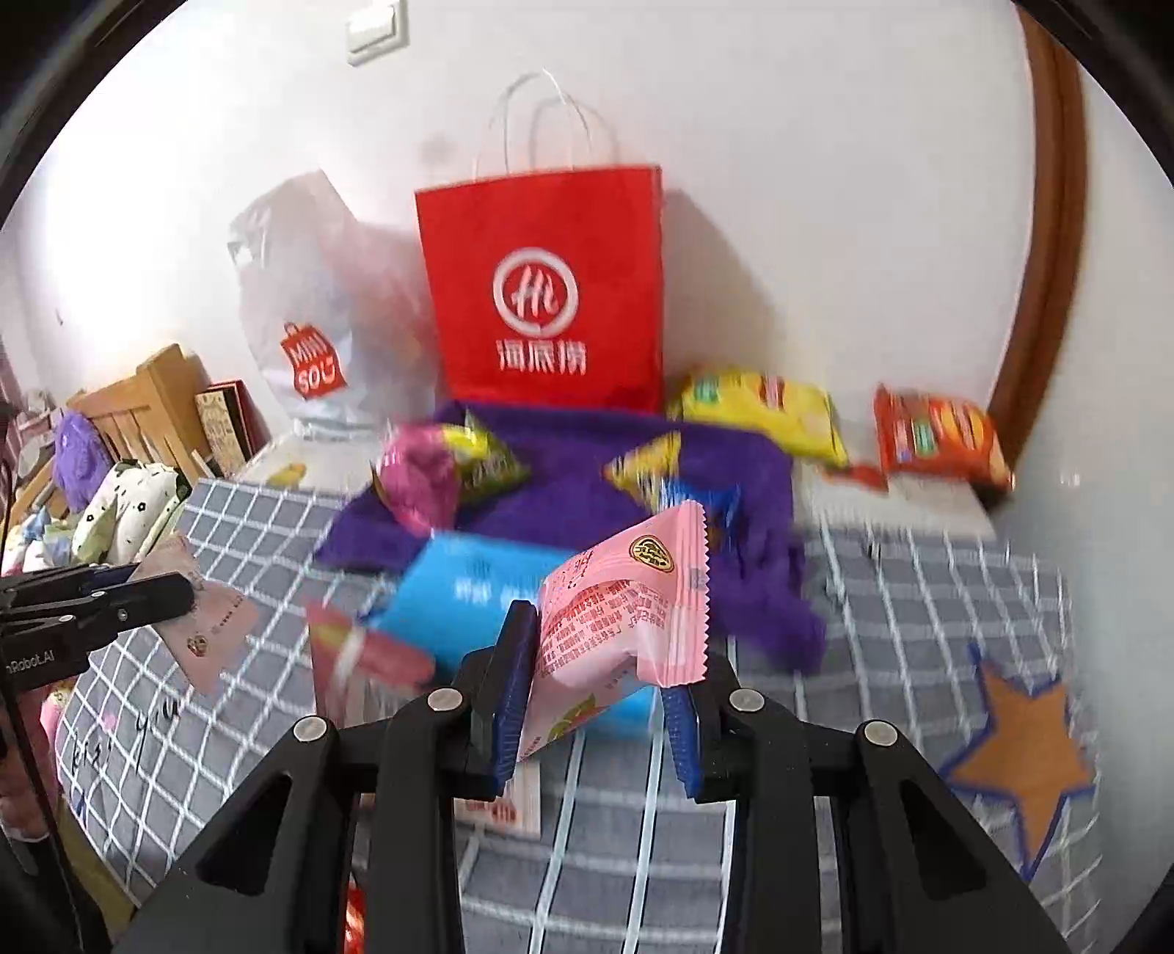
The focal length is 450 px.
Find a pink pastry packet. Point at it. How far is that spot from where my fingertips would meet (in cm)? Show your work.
Where the fingertips would meet: at (600, 624), depth: about 12.9 cm
Pink pastry packet: at (625, 607), depth: about 9.2 cm
Ahead = object depth - fingertip depth = 9.2 - 12.9 = -3.7 cm
Right of the fingertips: about 0.5 cm
Down from the fingertips: about -1.4 cm
Total distance = sqrt(ahead^2 + right^2 + down^2) = sqrt((-3.7)^2 + 0.5^2 + (-1.4)^2) = 4.0 cm
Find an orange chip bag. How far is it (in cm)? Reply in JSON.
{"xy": [927, 435], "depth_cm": 39.5}
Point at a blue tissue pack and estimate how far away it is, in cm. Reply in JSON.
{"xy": [450, 604], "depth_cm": 23.0}
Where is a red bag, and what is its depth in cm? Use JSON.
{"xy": [544, 266], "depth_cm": 36.4}
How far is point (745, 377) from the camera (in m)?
0.460
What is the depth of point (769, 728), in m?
0.068
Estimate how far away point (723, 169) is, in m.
0.354
